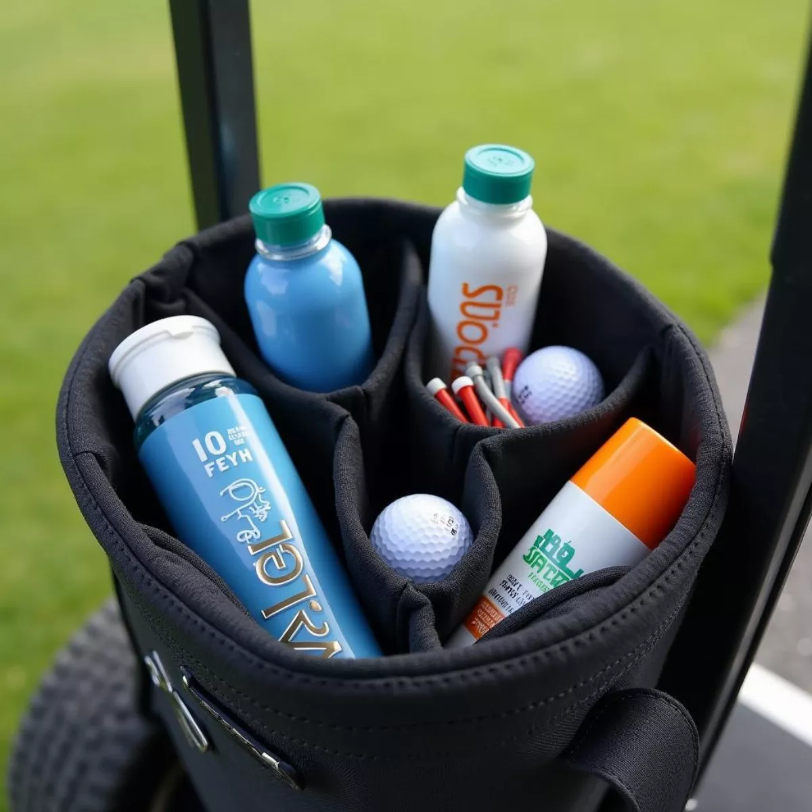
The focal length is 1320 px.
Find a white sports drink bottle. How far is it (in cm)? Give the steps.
Position in the image: (486, 262)
Edges: (461, 374), (507, 147)
Size in pixels = sqrt((507 - 461)^2 + (374 - 147)^2) = 232 px
Actual size ≈ 10.5 cm
Distance = focal length * actual size / size in pixels = 1320 * 10.5 / 232 = 59.7 cm
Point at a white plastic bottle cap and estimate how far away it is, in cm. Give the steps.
Position in the image: (166, 356)
Edges: (114, 379), (219, 333)
Size in pixels = sqrt((219 - 114)^2 + (379 - 333)^2) = 115 px
Actual size ≈ 5.0 cm
Distance = focal length * actual size / size in pixels = 1320 * 5.0 / 115 = 57.4 cm
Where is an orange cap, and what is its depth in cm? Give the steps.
Position in the image: (639, 480)
Edges: (610, 437), (671, 526)
Size in pixels = sqrt((671 - 610)^2 + (526 - 437)^2) = 108 px
Actual size ≈ 4.4 cm
Distance = focal length * actual size / size in pixels = 1320 * 4.4 / 108 = 53.8 cm
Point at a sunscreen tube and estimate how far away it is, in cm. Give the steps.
Position in the image: (589, 524)
Edges: (446, 646), (677, 449)
Size in pixels = sqrt((677 - 446)^2 + (646 - 449)^2) = 304 px
Actual size ≈ 12.5 cm
Distance = focal length * actual size / size in pixels = 1320 * 12.5 / 304 = 54.3 cm
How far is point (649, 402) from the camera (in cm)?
60.0
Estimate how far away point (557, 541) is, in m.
0.54
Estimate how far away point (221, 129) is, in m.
0.66
